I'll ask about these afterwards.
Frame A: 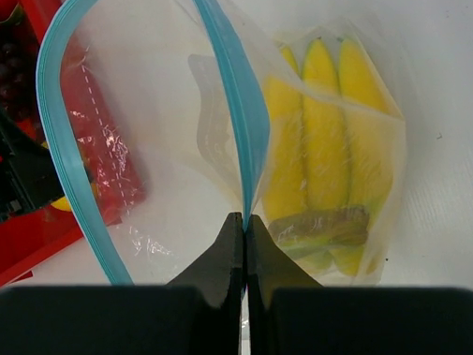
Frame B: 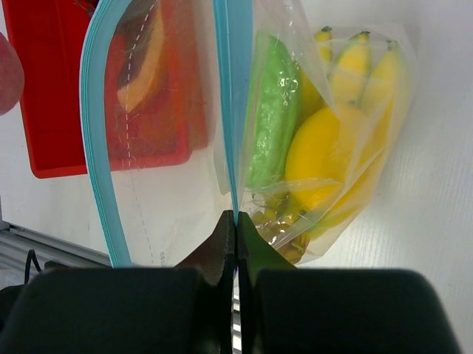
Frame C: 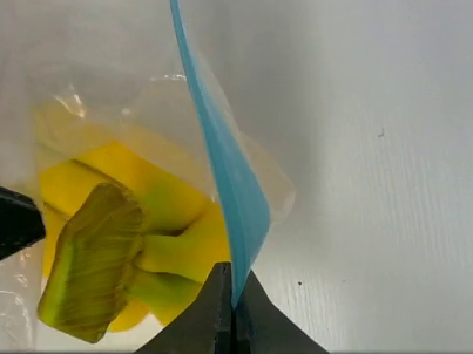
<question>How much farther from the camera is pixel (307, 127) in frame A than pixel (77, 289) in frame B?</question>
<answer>11.0 inches.</answer>
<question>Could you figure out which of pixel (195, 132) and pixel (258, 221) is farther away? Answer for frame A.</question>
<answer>Pixel (195, 132).</answer>
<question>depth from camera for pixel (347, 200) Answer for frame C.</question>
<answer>Approx. 12.8 inches.</answer>
